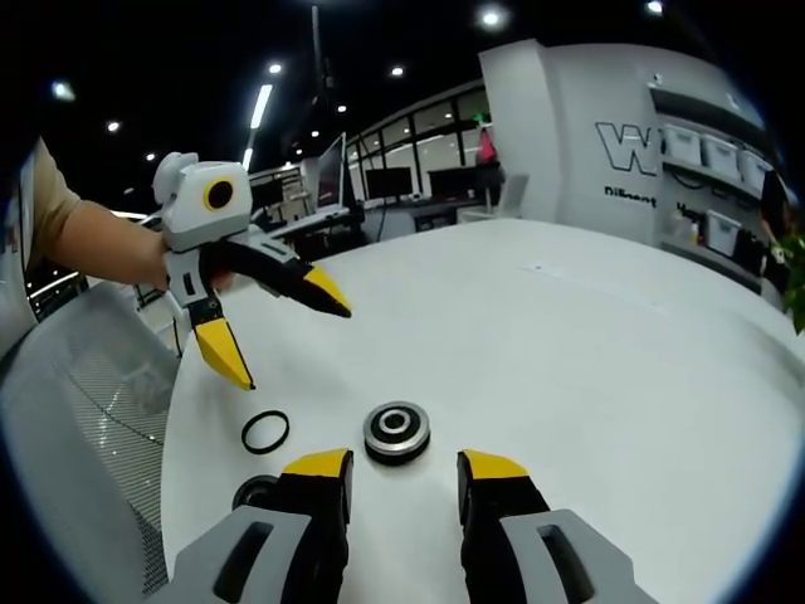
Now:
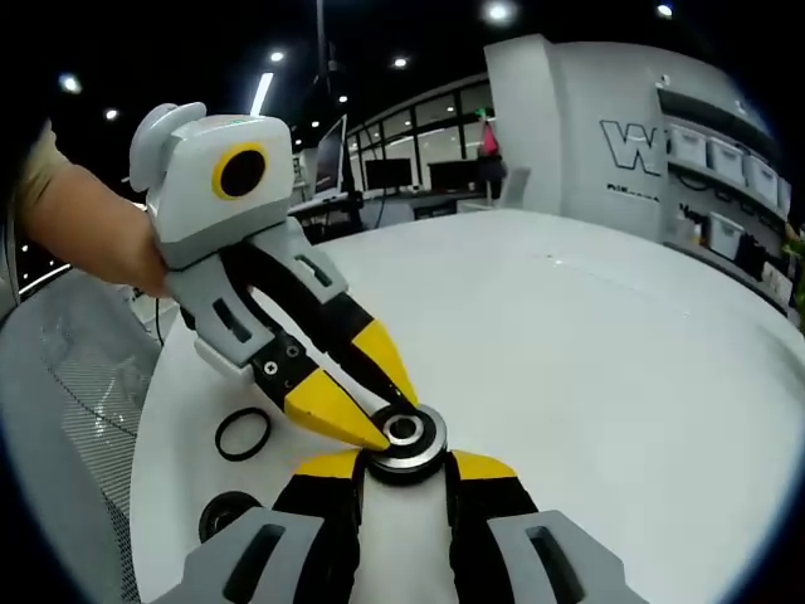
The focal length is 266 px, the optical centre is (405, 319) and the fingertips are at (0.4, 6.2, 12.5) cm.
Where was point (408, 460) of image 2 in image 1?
[398, 445]
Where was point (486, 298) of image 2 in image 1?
[475, 311]
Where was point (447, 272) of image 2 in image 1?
[441, 286]
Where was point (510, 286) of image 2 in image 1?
[499, 298]
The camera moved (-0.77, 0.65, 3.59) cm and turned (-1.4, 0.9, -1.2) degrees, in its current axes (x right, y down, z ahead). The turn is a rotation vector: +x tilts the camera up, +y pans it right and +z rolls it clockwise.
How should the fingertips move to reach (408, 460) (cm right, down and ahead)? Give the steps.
In image 1: (398, 445)
Lens distortion: too large to triangulate
Estimated depth ≈ 10.5 cm
Right of the camera ≈ 0.1 cm
Down from the camera ≈ 6.2 cm
From the fingertips = (right, down, depth) - fingertips = (0.1, 6.2, 10.5) - (0.4, 6.2, 12.5) = (-0.3, 0.0, -2.0) cm
Would closing now pinch that exact spot? yes
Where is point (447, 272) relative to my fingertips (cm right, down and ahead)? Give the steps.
In image 1: (441, 286)
Lens distortion: small
Corrected for the turn = (441, 286) rotated by (1.4, -0.9, 1.2) degrees = (438, 280)
Parallax in x = 438 - 447 = -9 px, too small to triangulate
Estimated depth ≈ 35.4 cm
Right of the camera ≈ 5.7 cm
Down from the camera ≈ -6.4 cm
From the fingertips = (right, down, depth) - fingertips = (5.7, -6.4, 35.4) - (0.4, 6.2, 12.5) = (5.3, -12.6, 22.9) cm
Would closing now pinch that exact spot? no
